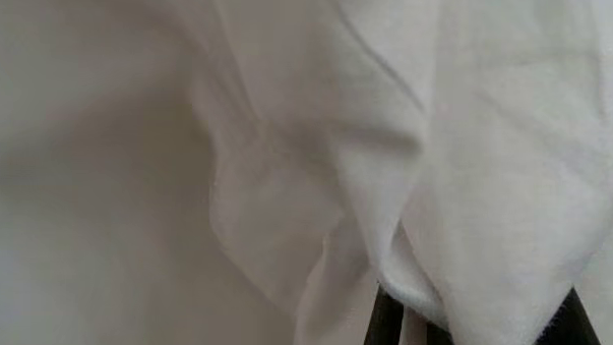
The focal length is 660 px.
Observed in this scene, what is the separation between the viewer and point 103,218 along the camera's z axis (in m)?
0.195

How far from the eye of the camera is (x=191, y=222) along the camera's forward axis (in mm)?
198

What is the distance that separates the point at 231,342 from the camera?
197 millimetres

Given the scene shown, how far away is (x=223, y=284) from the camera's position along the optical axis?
198mm

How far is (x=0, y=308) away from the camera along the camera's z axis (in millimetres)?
186

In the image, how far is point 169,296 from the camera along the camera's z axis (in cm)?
19.5
